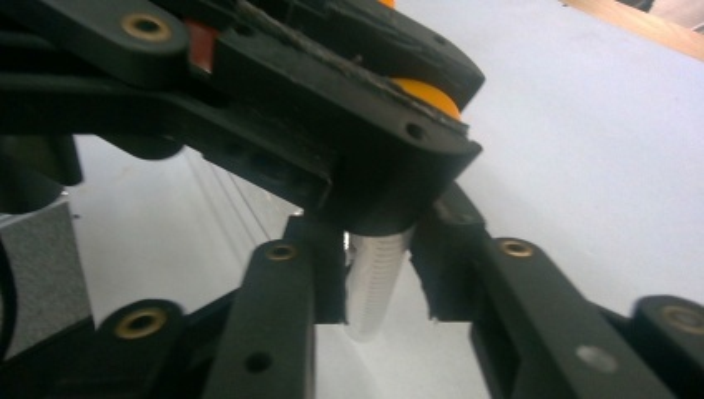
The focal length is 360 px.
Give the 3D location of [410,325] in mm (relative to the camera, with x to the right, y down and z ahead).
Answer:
(30, 63, 181)

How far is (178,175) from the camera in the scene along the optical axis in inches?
9.63

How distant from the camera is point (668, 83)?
30.0cm

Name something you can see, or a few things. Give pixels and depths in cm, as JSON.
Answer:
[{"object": "tube", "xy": [376, 278], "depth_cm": 10.1}]

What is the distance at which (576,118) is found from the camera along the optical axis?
0.276 metres

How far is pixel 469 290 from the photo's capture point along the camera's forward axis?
8.0 cm

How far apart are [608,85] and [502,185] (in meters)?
0.158

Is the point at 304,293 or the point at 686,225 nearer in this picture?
the point at 304,293

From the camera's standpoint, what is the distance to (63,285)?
93.5cm

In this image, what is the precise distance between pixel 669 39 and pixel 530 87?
21.6 centimetres

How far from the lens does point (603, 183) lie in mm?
236

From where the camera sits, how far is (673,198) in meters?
0.227

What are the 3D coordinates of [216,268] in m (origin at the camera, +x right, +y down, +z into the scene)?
(-0.076, 0.039, 0.203)

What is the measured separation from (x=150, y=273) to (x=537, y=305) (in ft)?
0.667

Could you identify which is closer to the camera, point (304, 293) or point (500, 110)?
point (304, 293)

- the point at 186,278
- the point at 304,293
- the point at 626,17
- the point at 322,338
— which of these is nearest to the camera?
the point at 304,293

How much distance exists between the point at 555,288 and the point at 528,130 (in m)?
0.237

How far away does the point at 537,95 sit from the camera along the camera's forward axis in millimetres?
294
